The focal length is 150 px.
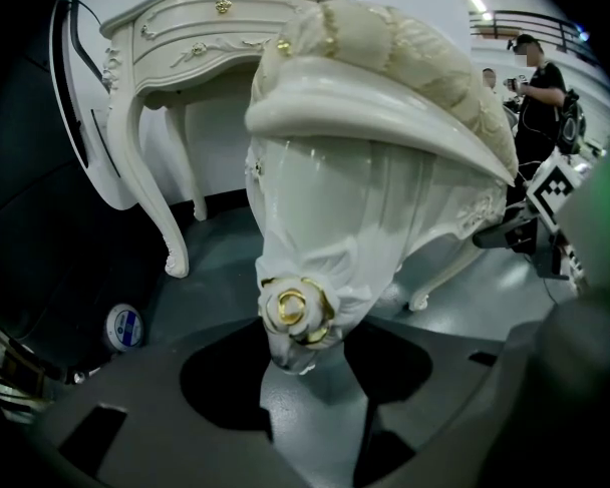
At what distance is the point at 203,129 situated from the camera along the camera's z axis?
322 millimetres

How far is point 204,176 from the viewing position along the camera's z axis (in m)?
0.429

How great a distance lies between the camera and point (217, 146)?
37.5 cm

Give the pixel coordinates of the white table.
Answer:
(201, 37)

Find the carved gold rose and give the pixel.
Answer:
[296, 310]

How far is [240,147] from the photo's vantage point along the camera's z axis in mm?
402

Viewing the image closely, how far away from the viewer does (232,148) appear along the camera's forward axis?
397 mm

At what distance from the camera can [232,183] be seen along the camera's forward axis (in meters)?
0.485

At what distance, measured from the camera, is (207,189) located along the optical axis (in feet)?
1.521
